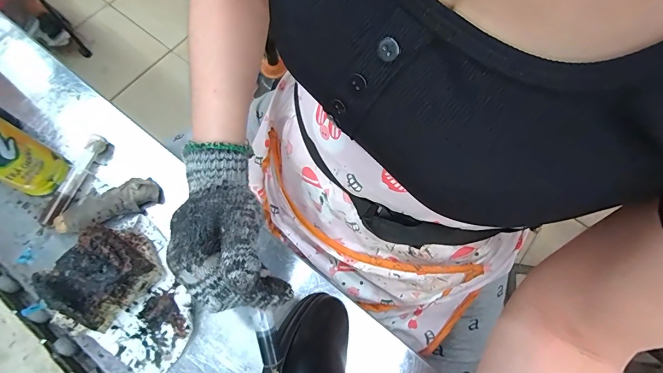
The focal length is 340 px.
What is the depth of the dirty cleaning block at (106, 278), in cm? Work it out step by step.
Endpoints: (60, 313), (144, 235)
Real span ≈ 12.4 cm
Apparent span = √((144 − 60)² + (313 − 235)²) = 115 px
Distance = focal length × real span ÷ apparent span = 340 × 12.4 ÷ 115 = 36.7 cm
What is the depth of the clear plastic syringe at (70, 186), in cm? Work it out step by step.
Endpoints: (102, 137), (45, 226)
Real span ≈ 13.5 cm
Apparent span = √((102 − 45)² + (226 − 137)²) = 106 px
Distance = focal length × real span ÷ apparent span = 340 × 13.5 ÷ 106 = 43.3 cm
